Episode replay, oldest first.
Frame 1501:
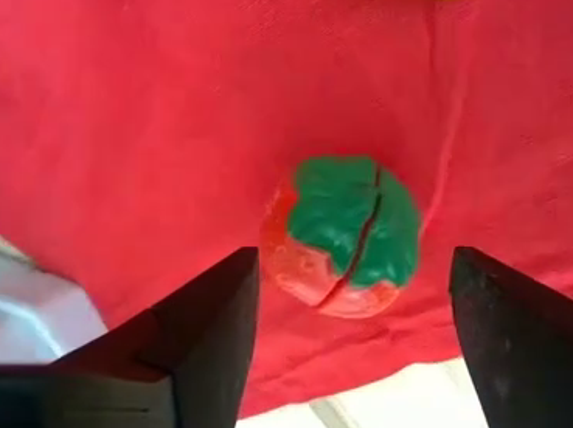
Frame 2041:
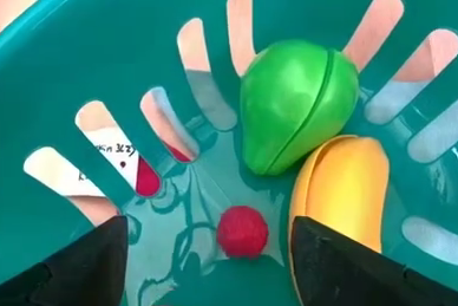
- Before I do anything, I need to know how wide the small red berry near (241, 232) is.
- approx. 2.3 centimeters
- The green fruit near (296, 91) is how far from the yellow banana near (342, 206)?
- approx. 4.9 centimeters
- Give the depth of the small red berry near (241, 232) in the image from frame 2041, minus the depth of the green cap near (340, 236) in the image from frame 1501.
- 5.7 centimeters
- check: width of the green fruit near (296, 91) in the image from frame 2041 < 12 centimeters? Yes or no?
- yes
